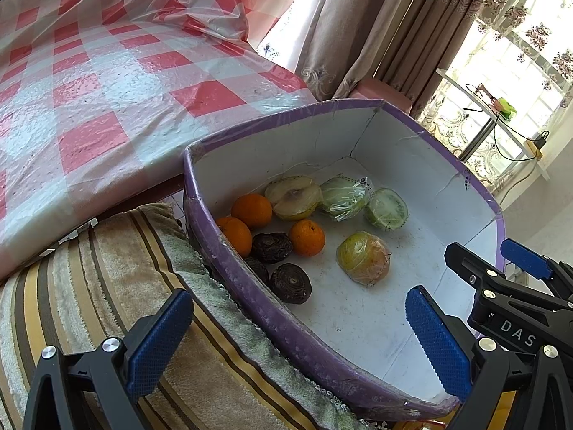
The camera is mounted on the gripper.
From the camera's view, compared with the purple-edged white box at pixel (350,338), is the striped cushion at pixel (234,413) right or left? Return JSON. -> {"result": "left"}
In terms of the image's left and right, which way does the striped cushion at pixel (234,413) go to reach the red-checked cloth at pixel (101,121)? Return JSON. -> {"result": "left"}
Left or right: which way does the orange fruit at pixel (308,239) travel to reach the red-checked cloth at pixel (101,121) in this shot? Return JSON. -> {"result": "left"}
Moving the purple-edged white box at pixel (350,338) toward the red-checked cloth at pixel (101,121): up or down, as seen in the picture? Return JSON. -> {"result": "up"}
